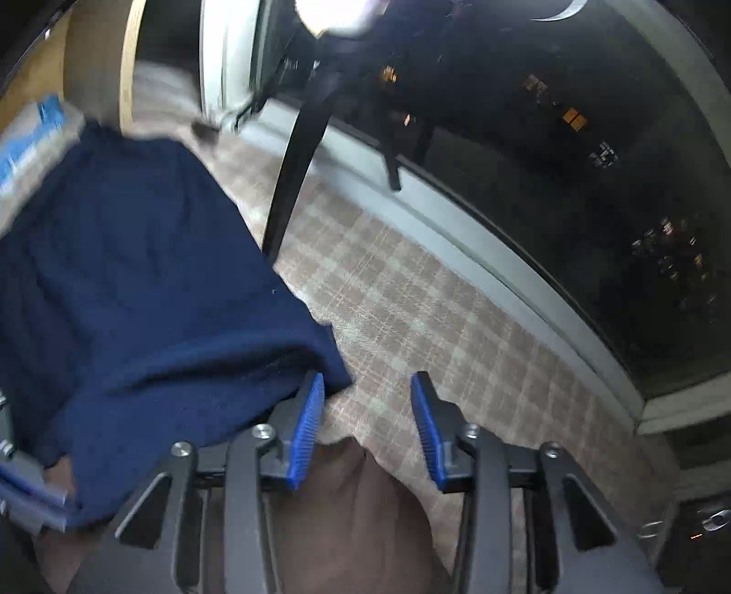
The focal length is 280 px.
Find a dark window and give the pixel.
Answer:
[571, 160]

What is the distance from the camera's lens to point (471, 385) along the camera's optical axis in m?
0.254

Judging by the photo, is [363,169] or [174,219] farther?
[363,169]

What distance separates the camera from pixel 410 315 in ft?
0.863

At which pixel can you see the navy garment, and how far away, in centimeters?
[137,297], 19.1 centimeters

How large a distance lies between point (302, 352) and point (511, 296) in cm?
25.2

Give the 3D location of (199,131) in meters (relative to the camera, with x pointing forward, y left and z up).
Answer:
(0.276, 0.224, 0.234)

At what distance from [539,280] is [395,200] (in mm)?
200

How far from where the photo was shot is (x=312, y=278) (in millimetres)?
249

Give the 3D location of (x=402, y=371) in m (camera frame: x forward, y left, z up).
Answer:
(0.243, -0.032, -0.058)

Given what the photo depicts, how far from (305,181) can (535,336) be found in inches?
12.74

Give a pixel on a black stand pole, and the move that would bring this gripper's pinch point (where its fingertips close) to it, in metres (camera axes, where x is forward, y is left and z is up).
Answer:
(293, 174), offset (0.042, 0.050, 0.125)

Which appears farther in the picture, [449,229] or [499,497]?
[449,229]

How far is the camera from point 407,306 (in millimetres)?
265

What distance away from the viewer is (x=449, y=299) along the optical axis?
28.0 cm

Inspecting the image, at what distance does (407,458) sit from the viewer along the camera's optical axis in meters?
0.218

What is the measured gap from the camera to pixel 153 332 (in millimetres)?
187

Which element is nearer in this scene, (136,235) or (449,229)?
(136,235)

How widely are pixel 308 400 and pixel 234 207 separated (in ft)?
0.755

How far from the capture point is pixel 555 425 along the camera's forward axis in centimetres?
26.2
